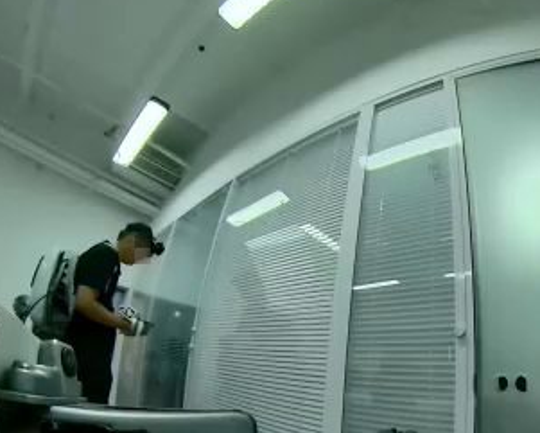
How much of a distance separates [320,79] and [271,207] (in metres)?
1.175

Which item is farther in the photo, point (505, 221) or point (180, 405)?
point (180, 405)

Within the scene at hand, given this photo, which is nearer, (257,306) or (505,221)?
(505,221)

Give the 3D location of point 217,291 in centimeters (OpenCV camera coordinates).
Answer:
(-32.6, 43.4, 168.4)

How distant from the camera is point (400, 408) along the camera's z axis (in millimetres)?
561

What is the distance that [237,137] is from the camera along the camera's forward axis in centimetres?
284.1

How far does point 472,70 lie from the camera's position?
3.302 ft

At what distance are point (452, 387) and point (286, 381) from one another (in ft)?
2.146

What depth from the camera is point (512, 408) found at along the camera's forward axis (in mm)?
342

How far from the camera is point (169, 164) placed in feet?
13.230

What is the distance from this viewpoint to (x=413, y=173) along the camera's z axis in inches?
37.72

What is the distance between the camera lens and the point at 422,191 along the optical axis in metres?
0.882

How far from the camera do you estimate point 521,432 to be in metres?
0.296

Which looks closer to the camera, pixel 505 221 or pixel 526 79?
pixel 505 221

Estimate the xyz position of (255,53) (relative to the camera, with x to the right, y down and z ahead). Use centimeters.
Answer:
(-24.6, -166.4, 287.8)

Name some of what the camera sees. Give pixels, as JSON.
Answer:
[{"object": "dark-clothed person", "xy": [101, 317]}]

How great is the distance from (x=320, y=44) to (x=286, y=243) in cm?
221.2

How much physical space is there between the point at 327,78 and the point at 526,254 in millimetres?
1940
